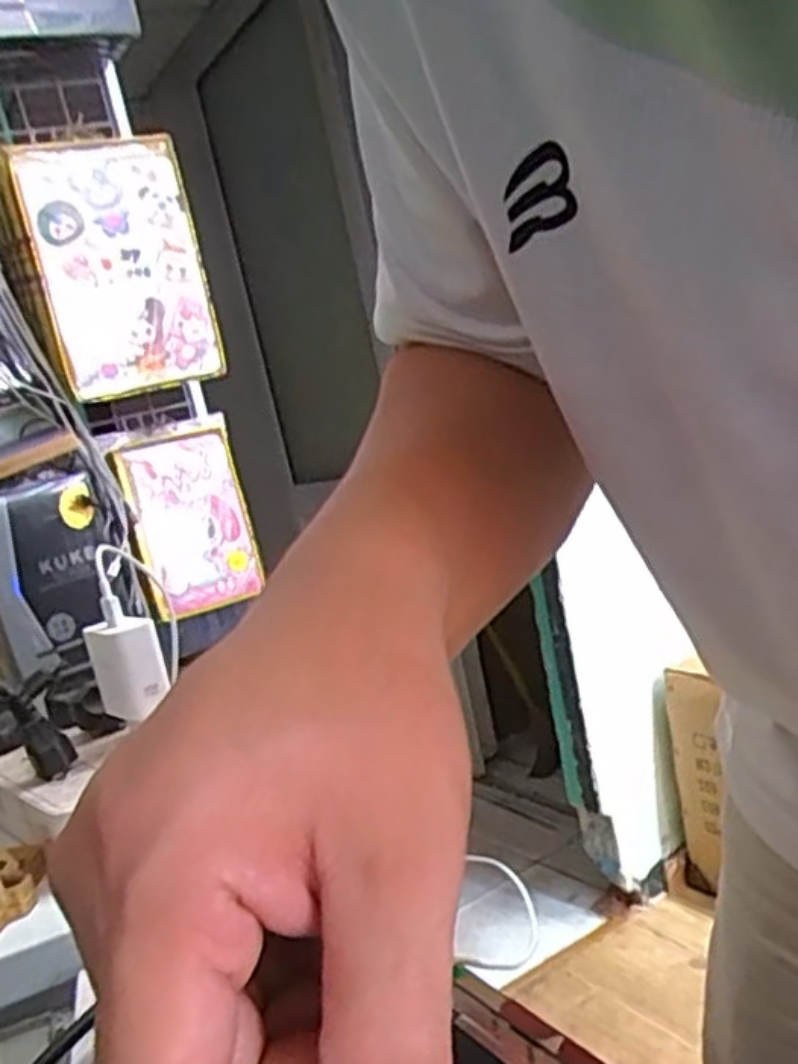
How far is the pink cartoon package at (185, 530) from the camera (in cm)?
119.1
